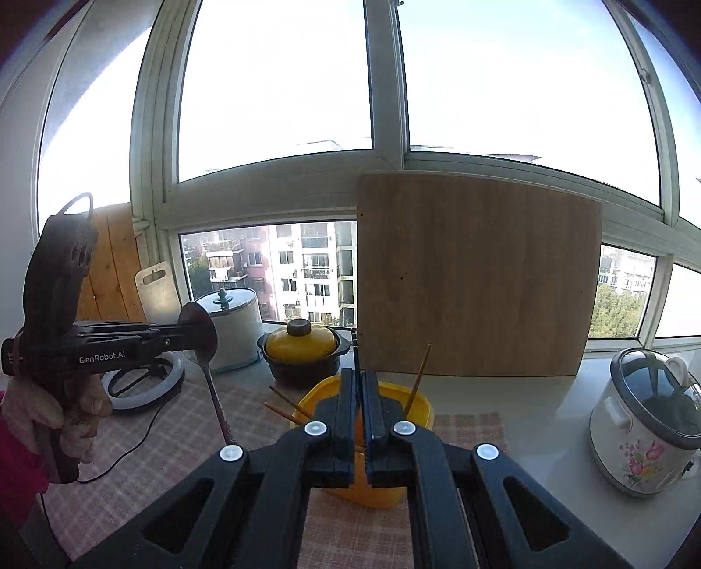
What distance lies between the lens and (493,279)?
47.8 centimetres

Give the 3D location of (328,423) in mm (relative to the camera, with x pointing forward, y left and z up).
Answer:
(85, 8, -40)

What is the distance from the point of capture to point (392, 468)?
6.6 cm

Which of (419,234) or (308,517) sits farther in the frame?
(419,234)

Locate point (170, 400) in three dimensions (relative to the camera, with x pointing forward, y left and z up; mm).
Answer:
(458, 395, -207)

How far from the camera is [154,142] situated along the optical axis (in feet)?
1.796

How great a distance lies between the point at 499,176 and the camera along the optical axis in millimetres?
477

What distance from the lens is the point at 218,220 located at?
0.620 m

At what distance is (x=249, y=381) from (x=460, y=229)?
1.762 ft

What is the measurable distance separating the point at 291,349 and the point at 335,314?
0.779 feet

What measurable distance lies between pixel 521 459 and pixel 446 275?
36.7cm

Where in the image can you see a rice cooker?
[644,420]

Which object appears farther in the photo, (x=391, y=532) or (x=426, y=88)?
(x=426, y=88)

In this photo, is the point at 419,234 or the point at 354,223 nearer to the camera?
the point at 419,234

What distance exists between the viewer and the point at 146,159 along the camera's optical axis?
1.840 ft

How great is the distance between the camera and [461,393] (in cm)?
49.0

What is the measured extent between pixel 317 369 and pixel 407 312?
0.685 feet

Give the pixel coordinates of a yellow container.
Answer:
(394, 495)

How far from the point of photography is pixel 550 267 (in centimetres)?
44.1
